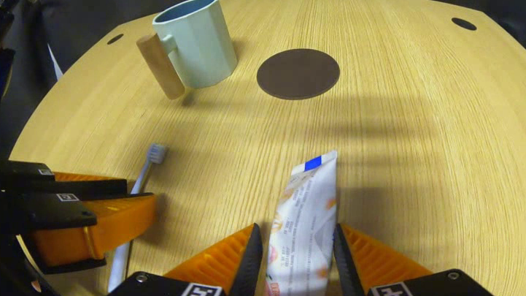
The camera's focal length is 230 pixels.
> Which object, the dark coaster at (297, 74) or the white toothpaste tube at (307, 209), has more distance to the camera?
dark coaster
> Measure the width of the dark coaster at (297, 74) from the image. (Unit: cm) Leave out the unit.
9.1
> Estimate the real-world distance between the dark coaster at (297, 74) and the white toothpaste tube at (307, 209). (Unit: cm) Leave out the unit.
16.6
